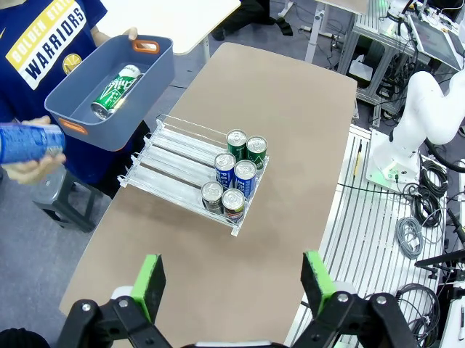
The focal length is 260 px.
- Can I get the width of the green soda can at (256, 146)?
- approx. 1.7 inches
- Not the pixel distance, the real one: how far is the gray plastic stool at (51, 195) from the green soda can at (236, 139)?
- approx. 48.2 inches
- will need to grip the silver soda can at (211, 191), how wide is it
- approx. 1.7 inches
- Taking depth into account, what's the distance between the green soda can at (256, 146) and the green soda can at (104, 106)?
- approx. 14.4 inches
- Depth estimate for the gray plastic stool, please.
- approx. 48.7 inches
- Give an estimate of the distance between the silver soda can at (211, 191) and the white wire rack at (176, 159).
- approx. 9.0 inches
